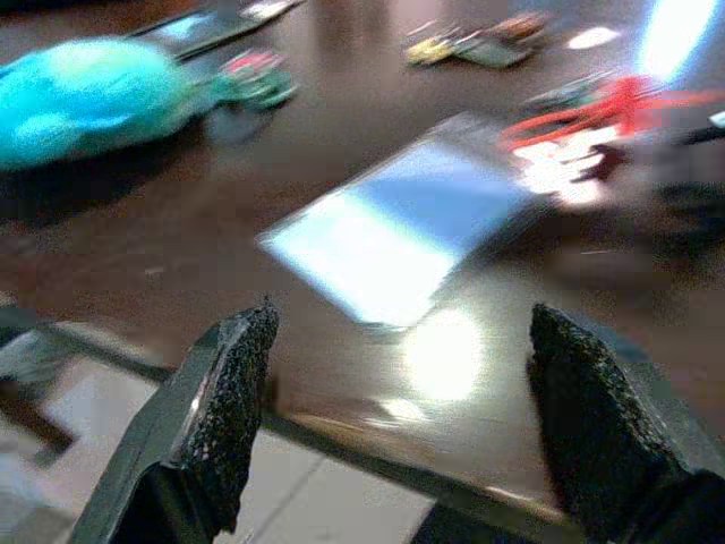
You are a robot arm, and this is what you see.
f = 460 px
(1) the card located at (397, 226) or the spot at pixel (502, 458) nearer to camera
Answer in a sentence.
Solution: Of the two, the card located at (397, 226) and the spot at pixel (502, 458), the one nearest the camera is the spot at pixel (502, 458).
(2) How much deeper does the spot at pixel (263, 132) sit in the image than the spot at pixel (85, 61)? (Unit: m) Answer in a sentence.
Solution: Measured from the camera, the spot at pixel (263, 132) sits behind the spot at pixel (85, 61) by 0.035 metres.
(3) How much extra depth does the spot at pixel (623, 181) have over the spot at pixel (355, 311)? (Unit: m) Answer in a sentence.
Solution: The camera's distance to the spot at pixel (623, 181) is greater than its distance to the spot at pixel (355, 311) by 0.027 metres.
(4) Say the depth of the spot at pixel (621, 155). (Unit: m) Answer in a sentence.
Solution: The camera sees the spot at pixel (621, 155) at a depth of 0.166 metres.
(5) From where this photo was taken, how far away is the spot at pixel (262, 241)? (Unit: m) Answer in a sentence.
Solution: The z-distance from the camera to the spot at pixel (262, 241) is 0.157 metres.
